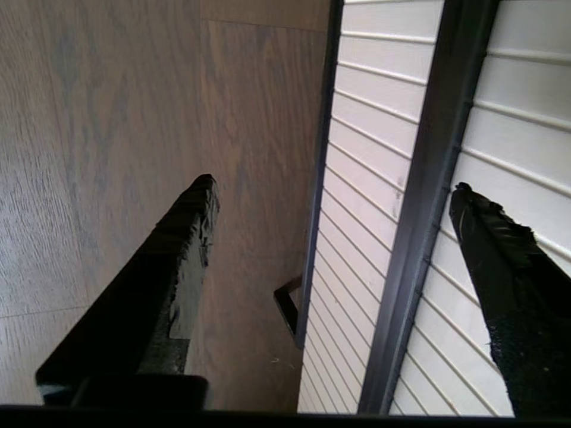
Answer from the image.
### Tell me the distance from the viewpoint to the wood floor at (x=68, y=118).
36.8 cm

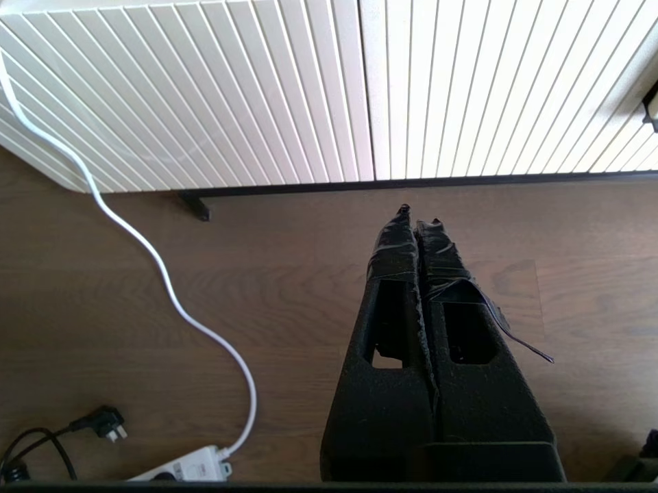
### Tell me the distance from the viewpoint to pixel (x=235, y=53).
42.8 cm

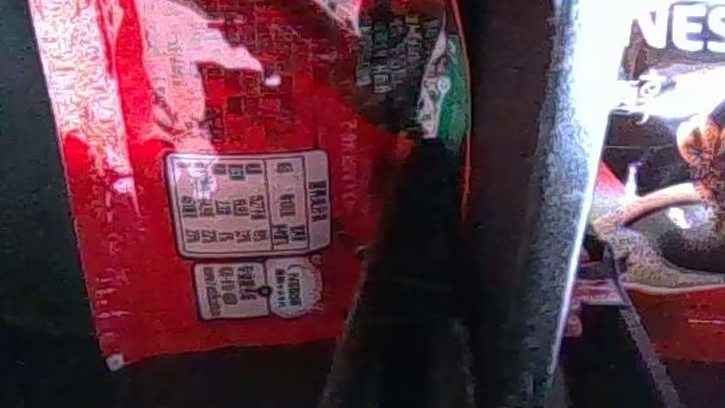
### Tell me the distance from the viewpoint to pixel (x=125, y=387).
47.4 cm

